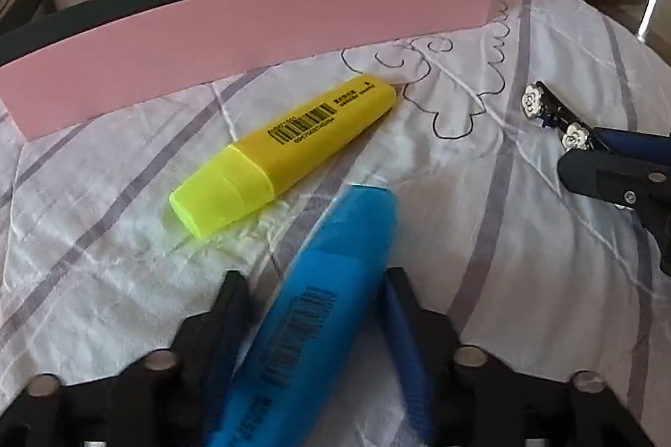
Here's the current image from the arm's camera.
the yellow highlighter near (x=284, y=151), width 0.025 m
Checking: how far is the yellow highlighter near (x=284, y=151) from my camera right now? 0.141 m
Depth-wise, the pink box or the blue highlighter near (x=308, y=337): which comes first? The blue highlighter
